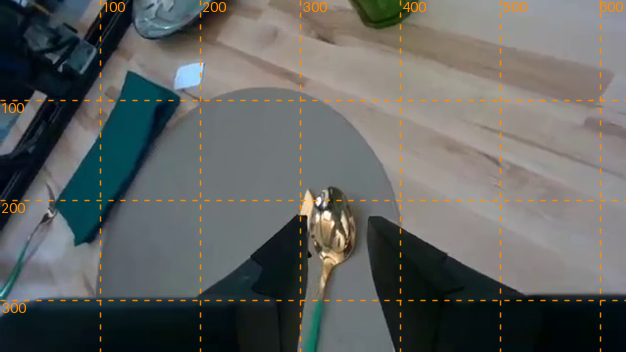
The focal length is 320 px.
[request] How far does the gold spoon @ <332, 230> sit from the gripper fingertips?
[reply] 14.8 centimetres
